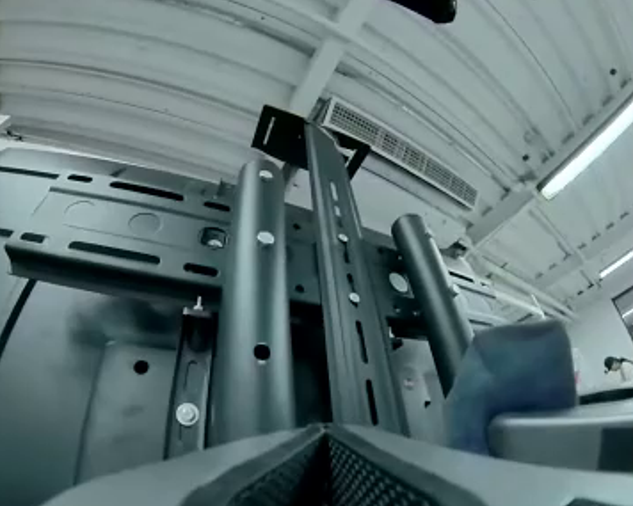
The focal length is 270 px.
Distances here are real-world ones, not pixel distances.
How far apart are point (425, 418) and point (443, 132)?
191.5 cm

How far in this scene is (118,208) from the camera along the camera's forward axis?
0.747ft

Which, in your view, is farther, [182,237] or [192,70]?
[192,70]

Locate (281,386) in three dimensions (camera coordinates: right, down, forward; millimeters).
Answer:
(-20, 74, 136)

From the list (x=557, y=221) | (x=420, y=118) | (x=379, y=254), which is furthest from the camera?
(x=557, y=221)

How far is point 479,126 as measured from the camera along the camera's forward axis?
1661 millimetres

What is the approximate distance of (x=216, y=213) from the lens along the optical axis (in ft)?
0.897

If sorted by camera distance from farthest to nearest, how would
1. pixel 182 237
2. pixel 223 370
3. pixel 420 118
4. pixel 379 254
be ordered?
pixel 420 118, pixel 379 254, pixel 182 237, pixel 223 370

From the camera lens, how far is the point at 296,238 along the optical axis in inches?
11.82

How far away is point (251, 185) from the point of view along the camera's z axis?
25.3 centimetres

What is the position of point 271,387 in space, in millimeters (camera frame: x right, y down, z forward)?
(-25, 72, 131)

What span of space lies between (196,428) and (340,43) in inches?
59.61

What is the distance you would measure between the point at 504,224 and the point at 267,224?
249.2 cm

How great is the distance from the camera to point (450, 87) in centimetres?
147.7

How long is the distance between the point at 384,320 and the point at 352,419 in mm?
116

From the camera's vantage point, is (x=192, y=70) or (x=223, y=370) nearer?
(x=223, y=370)

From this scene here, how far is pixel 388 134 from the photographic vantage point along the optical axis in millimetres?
1484

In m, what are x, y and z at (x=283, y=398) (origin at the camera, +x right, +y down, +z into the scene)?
(-0.018, 0.080, 0.132)

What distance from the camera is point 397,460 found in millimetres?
64

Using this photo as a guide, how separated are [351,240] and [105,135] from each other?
2012 mm

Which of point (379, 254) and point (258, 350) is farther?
point (379, 254)

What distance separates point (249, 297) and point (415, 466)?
0.134 m

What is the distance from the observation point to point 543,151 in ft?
5.799
